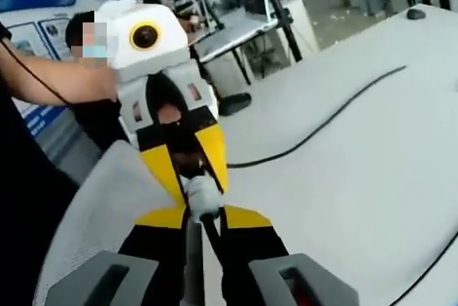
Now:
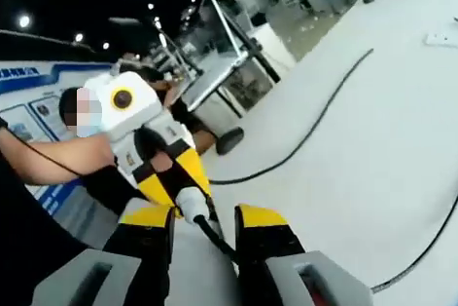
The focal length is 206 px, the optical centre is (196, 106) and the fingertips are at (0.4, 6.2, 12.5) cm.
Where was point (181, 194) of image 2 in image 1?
[193, 184]
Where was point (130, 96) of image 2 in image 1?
[156, 35]
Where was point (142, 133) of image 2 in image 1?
[158, 80]
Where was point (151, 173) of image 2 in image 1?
[160, 142]
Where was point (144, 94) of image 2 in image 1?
[173, 34]
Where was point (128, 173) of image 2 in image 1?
[130, 129]
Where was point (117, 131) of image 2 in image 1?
[128, 71]
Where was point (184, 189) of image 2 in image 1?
[198, 178]
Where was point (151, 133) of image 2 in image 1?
[169, 84]
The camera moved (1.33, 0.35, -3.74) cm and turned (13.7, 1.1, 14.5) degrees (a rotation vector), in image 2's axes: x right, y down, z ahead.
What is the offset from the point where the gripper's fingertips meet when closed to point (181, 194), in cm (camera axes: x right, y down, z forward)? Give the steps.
Match in image 1: (193, 184)
Lens distortion: too large to triangulate
Estimated depth ≈ 14.9 cm
Right of the camera ≈ -1.2 cm
Down from the camera ≈ 6.8 cm
From the fingertips = (right, down, depth) − fingertips = (-1.2, 6.8, 14.9) − (0.4, 6.2, 12.5) = (-1.6, 0.6, 2.4) cm
Would the fingertips close on that exact spot? no
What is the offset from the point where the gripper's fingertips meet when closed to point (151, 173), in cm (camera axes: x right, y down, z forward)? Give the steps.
Match in image 1: (160, 142)
Lens distortion: too large to triangulate
Estimated depth ≈ 18.0 cm
Right of the camera ≈ -4.2 cm
Down from the camera ≈ 6.2 cm
From the fingertips = (right, down, depth) − fingertips = (-4.2, 6.2, 18.0) − (0.4, 6.2, 12.5) = (-4.6, 0.0, 5.5) cm
Would the fingertips close on that exact spot? no
